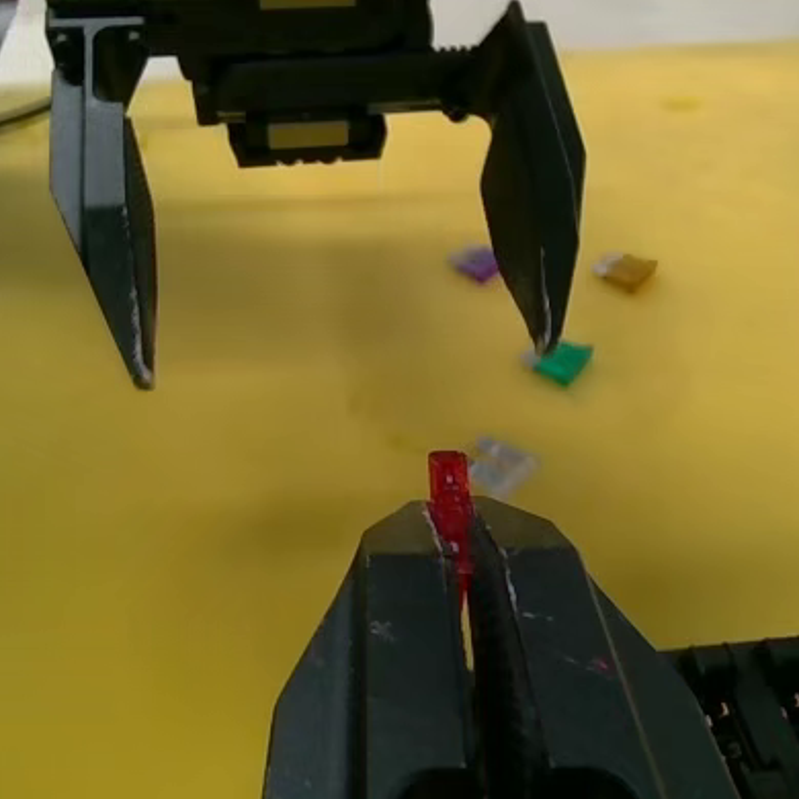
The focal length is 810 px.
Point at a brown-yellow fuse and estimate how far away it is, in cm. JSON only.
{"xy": [619, 271], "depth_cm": 26.8}
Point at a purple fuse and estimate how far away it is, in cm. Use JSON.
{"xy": [474, 261], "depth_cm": 26.8}
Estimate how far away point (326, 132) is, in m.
0.182
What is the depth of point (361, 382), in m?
0.223
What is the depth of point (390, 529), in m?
0.088
